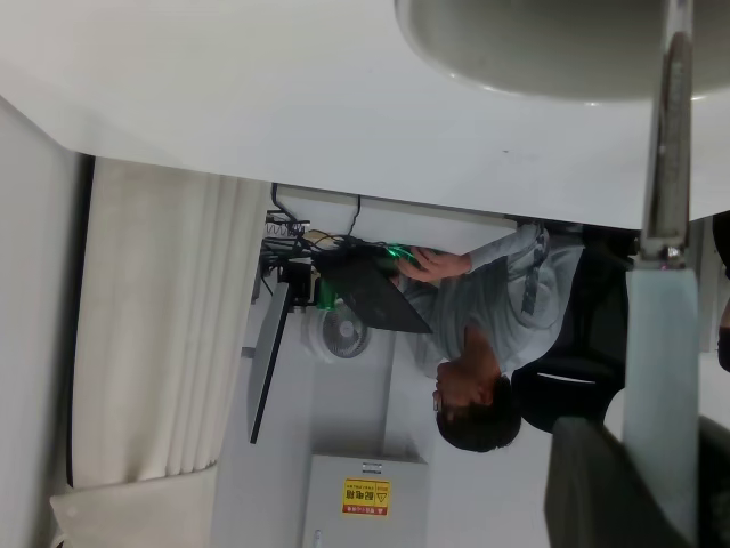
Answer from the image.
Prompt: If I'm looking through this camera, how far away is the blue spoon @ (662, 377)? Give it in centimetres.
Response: 10.8 centimetres.

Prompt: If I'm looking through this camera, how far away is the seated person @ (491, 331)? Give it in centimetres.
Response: 194.5 centimetres.

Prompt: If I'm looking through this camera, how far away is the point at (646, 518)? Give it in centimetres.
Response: 9.0 centimetres.

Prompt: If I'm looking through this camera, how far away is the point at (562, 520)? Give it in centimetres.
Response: 11.2 centimetres.

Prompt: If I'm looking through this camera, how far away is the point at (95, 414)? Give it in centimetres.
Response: 71.9 centimetres.

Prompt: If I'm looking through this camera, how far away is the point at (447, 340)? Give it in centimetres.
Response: 204.2 centimetres.

